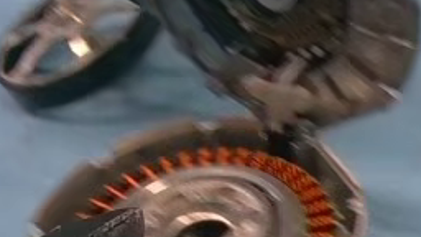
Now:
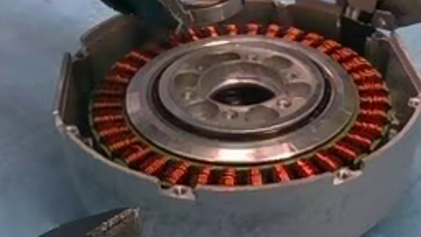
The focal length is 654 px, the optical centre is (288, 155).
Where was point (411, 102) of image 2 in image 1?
[352, 205]
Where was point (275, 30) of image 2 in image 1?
[205, 155]
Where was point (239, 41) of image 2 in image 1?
[177, 178]
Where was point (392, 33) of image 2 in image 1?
[316, 139]
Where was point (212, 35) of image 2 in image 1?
[149, 175]
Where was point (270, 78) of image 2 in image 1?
[219, 211]
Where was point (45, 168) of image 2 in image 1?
out of view
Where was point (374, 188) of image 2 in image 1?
out of view
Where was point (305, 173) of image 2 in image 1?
out of view
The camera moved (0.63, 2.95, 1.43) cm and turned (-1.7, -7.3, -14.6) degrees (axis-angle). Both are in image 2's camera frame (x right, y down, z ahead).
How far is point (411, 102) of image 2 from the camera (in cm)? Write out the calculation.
In image 1: (352, 205)
Lens distortion: small
With the camera's turn undone = (352, 205) rotated by (1.7, 7.3, 14.6) degrees = (424, 212)
Disparity in y = 212 − 102 = 110 px
Pixels from centre = 212 − 155 = 57 px
Depth = (focal length × move down − pixels from centre × move ahead) ÷ disparity = (654 × 2.95 − 57 × 1.43) ÷ 110 = (1929.3 − 81.51) ÷ 110 = 1847.79 ÷ 110 = 16.8 cm
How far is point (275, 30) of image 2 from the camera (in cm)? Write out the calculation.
In image 1: (205, 155)
Lens distortion: small
With the camera's turn undone = (205, 155) rotated by (1.7, 7.3, 14.6) degrees = (293, 126)
Disparity in y = 126 − 30 = 96 px
Pixels from centre = 126 − 155 = -29 px
Depth = (focal length × move down − pixels from centre × move ahead) ÷ disparity = (654 × 2.95 − (-29) × 1.43) ÷ 96 = (1929.3 − (-41.47)) ÷ 96 = 1970.77 ÷ 96 = 20.5 cm
